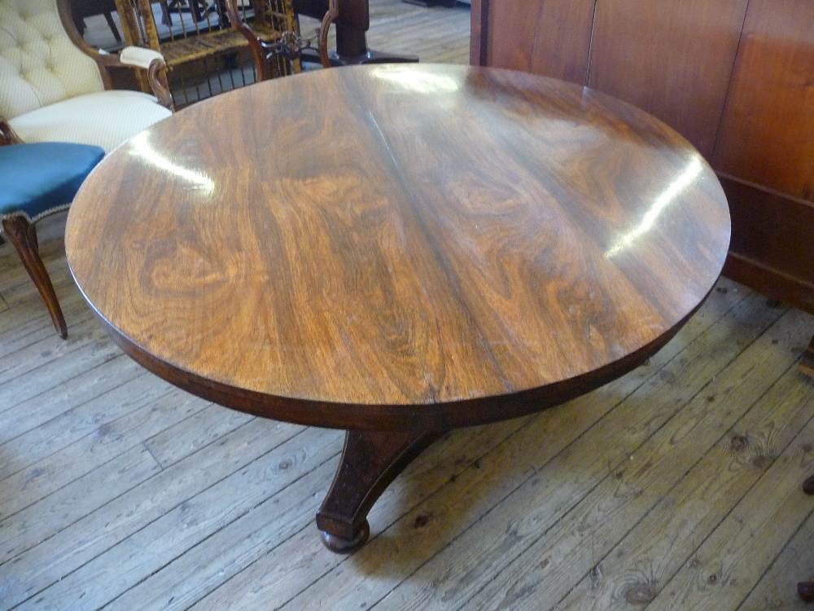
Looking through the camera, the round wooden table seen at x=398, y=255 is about 1.76 m away.
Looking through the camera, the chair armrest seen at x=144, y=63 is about 3.05 m away.
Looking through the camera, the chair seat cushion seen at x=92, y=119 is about 2.90 m away.
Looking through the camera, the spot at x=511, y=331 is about 1.61 m away.
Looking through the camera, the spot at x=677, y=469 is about 2.26 m away.
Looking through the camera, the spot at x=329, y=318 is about 1.64 m away.
